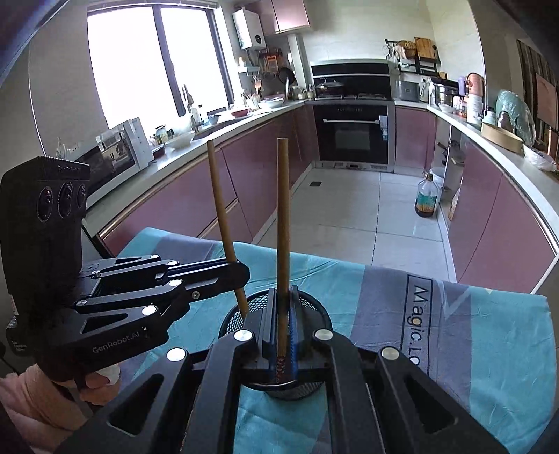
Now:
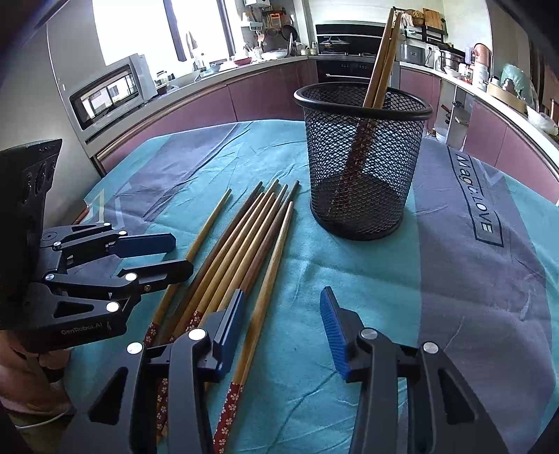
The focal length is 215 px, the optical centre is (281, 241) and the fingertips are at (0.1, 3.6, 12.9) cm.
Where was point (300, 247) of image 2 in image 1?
[244, 401]
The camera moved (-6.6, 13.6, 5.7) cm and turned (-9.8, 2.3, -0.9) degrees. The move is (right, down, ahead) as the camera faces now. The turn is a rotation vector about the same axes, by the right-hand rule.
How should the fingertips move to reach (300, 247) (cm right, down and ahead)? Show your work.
Match in image 1: (244, 401)
Lens distortion: too large to triangulate
Depth ≈ 15.4 cm
Right of the camera = (x − centre x) × depth / focal length = (300 − 281) × 15.4 / 215 = 1.4 cm
Down from the camera = (y − centre y) × depth / focal length = (247 − 241) × 15.4 / 215 = 0.4 cm
Offset = (right, down, depth) − fingertips = (1.4, 0.4, 15.4) − (0.1, 3.6, 12.9) = (1.3, -3.2, 2.5) cm
Between the fingers? no
